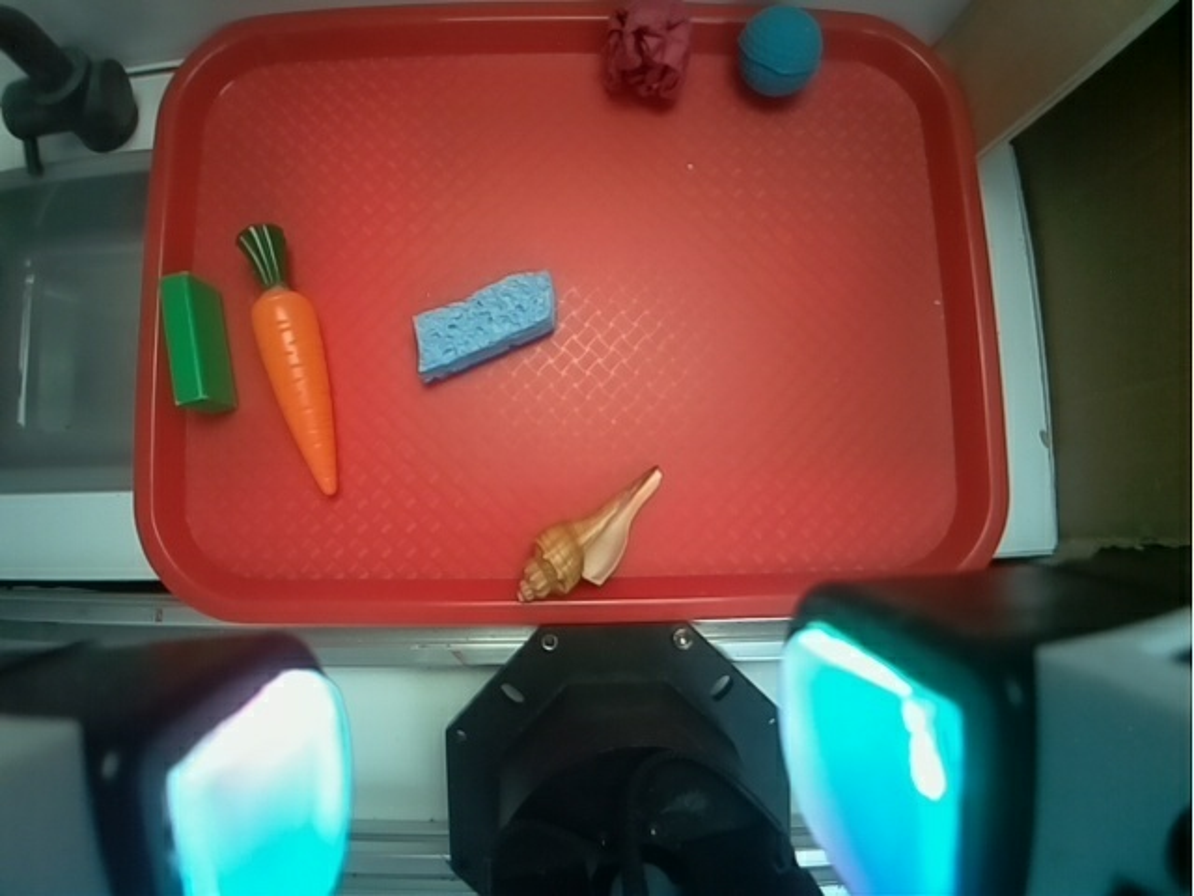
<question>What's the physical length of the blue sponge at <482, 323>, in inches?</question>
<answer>It's about 2.7 inches long.</answer>
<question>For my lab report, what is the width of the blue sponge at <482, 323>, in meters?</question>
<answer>I'd estimate 0.030 meters.</answer>
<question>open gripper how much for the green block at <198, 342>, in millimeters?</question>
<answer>Around 26 millimeters across.</answer>
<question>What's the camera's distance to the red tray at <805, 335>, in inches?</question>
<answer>Close to 11.9 inches.</answer>
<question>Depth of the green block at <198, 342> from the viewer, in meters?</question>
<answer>The depth is 0.275 meters.</answer>
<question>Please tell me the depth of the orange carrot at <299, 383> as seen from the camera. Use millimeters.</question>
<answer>Close to 275 millimeters.</answer>
